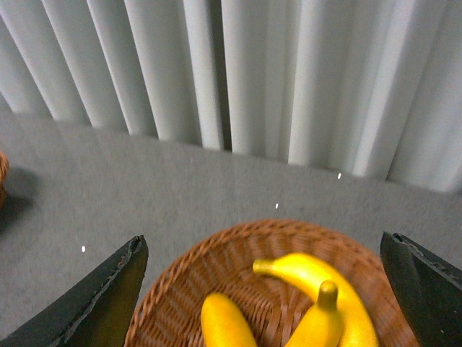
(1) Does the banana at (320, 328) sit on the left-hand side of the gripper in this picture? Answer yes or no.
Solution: No.
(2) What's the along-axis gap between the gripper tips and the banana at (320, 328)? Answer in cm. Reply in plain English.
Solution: Looking down the gripper's axis, the fingertips are behind the banana at (320, 328) by 6.4 cm.
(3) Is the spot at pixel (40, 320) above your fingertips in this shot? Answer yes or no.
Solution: No.
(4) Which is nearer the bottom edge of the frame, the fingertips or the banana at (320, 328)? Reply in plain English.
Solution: The banana at (320, 328) is nearer the bottom of the frame than the fingertips.
